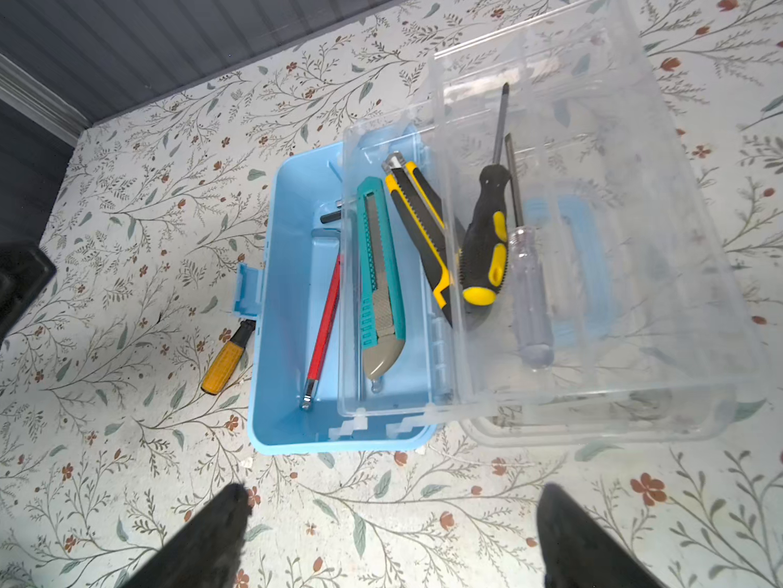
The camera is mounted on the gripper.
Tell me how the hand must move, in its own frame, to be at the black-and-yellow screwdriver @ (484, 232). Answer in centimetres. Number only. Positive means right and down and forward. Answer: 5.3, -3.3, 13.0
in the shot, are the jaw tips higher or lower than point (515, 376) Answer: lower
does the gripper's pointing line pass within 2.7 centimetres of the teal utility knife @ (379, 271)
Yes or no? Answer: yes
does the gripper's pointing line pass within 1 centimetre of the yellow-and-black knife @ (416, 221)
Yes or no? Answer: no
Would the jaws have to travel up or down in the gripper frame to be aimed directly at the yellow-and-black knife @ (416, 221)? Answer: up
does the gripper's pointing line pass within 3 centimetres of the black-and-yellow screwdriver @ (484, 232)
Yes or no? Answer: no
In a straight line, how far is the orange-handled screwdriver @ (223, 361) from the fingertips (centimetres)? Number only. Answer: 33.8
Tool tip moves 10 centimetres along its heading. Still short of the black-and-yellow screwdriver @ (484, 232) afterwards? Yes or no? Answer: yes
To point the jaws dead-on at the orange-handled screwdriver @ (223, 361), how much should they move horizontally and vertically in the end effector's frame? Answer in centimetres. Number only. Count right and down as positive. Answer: -18.0, 13.5
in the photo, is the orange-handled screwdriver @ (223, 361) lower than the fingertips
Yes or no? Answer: no
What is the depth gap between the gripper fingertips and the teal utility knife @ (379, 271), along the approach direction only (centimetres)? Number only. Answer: 18.5
